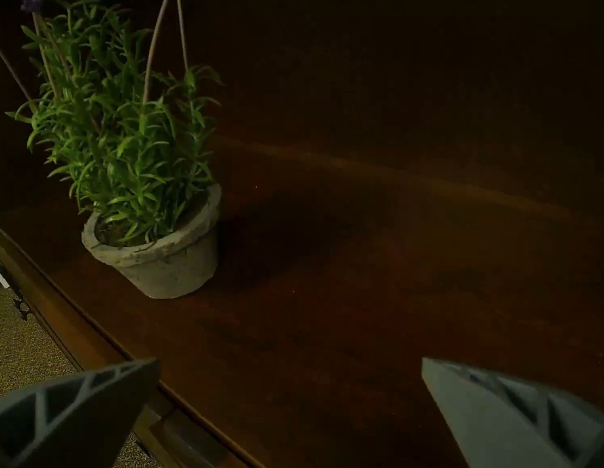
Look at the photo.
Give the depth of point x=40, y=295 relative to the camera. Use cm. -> About 31.5 cm.
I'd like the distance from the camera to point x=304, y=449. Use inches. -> About 6.9 in.
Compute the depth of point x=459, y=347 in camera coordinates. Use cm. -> About 21.0 cm.
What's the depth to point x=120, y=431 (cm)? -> About 8.3 cm.
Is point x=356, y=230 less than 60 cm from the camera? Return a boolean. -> True
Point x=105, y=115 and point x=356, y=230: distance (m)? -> About 0.195 m.
